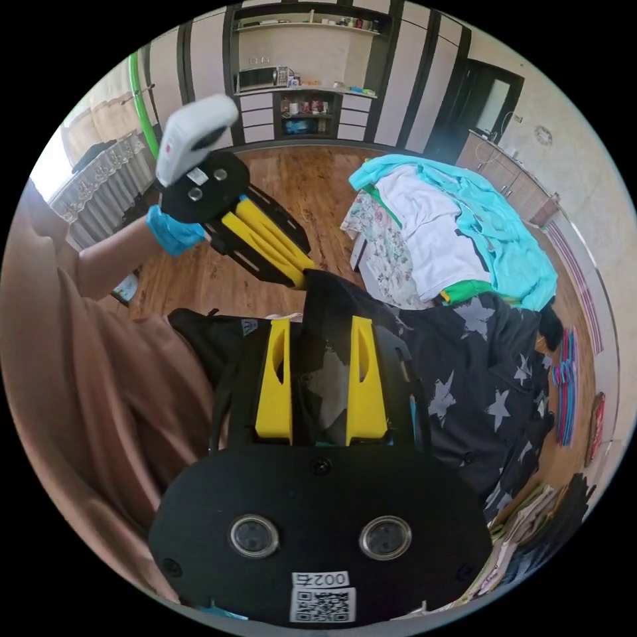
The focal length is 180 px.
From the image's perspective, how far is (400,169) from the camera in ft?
1.396

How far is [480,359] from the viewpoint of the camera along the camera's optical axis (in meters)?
0.261

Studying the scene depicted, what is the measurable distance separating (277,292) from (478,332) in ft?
2.927

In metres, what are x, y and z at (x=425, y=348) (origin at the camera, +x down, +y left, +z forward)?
(0.043, -0.166, 0.262)

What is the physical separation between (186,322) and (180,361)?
6.0 cm

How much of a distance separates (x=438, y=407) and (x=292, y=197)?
1542 mm

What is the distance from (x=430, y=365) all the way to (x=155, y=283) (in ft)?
4.826

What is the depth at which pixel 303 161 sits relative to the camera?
58.92 inches

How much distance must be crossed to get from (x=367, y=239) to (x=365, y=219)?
84mm

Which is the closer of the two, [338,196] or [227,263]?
[227,263]

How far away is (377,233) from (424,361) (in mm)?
536

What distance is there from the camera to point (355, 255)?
0.982 m

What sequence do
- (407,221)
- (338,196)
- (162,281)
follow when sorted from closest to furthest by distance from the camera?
(407,221) → (162,281) → (338,196)

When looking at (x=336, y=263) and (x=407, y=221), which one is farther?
(x=336, y=263)

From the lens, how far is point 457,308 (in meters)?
0.306

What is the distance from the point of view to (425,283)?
0.388 m

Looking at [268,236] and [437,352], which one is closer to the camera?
[268,236]

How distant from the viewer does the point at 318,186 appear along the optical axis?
1.328m

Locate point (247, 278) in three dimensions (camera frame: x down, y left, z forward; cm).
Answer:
(-24.3, 41.3, 98.1)

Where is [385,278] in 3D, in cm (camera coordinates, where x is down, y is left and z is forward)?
(-15.9, -24.2, 64.8)

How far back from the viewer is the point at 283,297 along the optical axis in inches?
37.89

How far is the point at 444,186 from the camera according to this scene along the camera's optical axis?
380 millimetres

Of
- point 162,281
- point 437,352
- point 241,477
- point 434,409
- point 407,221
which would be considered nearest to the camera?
point 241,477
